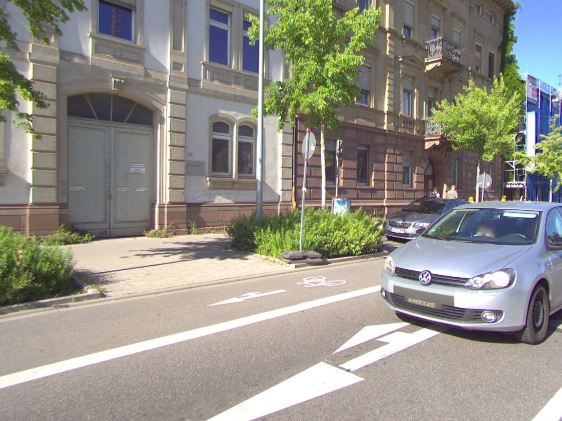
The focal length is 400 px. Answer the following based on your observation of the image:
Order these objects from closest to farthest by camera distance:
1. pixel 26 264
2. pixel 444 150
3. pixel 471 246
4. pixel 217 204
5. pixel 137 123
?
pixel 471 246
pixel 26 264
pixel 137 123
pixel 217 204
pixel 444 150

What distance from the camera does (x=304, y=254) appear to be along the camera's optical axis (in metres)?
8.70

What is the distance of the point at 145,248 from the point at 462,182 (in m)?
21.2

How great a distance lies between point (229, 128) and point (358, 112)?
6.94m

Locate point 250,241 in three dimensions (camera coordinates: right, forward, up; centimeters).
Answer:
(-73, 983, -73)

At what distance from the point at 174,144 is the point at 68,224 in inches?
146

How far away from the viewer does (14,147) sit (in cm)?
966

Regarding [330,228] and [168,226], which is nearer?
[330,228]

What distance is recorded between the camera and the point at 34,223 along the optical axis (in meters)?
9.93

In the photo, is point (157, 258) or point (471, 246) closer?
point (471, 246)

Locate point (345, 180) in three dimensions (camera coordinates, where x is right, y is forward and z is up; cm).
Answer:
(285, 1749, 127)

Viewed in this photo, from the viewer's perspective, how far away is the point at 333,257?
9.67 m

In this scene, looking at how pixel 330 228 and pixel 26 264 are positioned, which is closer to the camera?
pixel 26 264

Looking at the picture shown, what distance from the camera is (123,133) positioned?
11760 mm

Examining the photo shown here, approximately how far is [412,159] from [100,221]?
52.2ft

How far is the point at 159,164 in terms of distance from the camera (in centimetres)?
1206

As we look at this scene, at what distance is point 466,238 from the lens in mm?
5017

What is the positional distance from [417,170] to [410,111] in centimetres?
309

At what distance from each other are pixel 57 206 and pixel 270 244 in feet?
18.5

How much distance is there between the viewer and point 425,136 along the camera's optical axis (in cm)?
2135

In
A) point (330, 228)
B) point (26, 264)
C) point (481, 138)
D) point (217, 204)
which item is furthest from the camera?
point (481, 138)

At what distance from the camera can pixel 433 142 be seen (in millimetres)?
21182

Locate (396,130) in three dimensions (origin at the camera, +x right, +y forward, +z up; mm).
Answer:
(5691, 19504, 3782)
